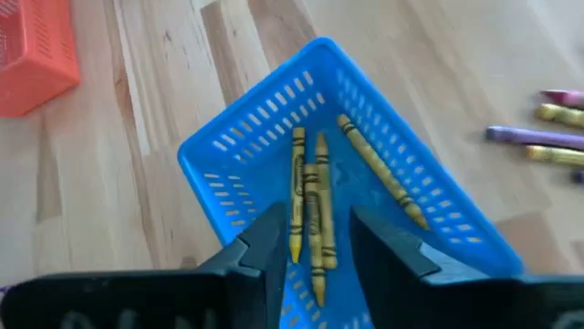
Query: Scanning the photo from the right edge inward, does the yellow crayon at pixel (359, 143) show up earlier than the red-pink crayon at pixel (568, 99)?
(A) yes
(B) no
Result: B
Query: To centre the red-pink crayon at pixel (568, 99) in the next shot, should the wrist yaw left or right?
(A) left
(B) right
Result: B
